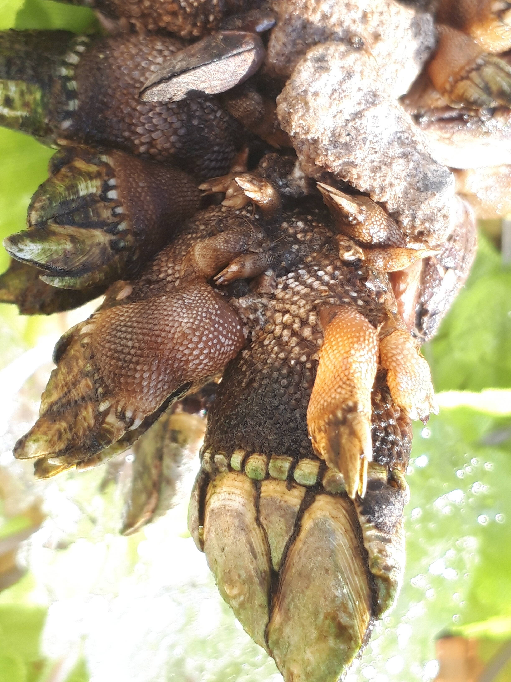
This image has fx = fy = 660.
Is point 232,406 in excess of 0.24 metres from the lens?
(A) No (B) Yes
(A)
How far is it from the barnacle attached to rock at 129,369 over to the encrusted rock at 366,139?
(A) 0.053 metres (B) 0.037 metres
(A)
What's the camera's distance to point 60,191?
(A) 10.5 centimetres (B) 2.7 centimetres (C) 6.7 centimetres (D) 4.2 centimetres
(A)
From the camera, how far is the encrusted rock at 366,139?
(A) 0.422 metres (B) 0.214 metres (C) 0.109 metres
(C)
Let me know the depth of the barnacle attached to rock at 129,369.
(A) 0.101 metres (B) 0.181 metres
(A)
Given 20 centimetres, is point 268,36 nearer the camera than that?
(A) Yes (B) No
(A)
